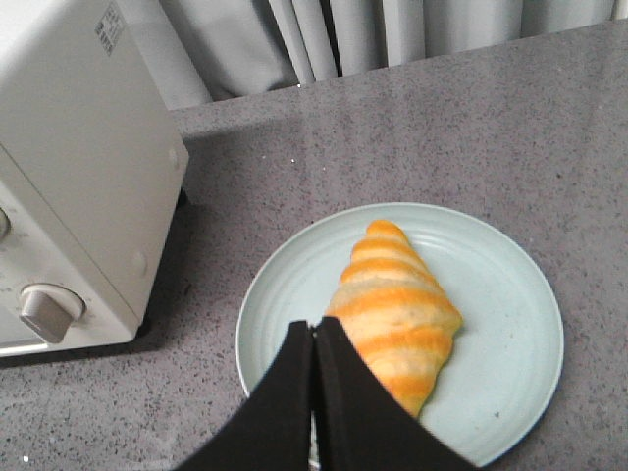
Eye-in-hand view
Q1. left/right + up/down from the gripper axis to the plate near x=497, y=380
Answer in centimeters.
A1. Go 10.7 centimeters right and 11.4 centimeters down.

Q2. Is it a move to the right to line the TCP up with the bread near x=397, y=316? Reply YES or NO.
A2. YES.

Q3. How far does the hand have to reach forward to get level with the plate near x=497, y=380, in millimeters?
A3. Roughly 134 millimeters.

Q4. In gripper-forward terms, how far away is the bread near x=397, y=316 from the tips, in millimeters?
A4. 140 millimeters in the pointing direction.

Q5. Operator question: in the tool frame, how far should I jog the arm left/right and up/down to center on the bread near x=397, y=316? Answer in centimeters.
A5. The gripper should go 4.7 centimeters right and 7.5 centimeters down.

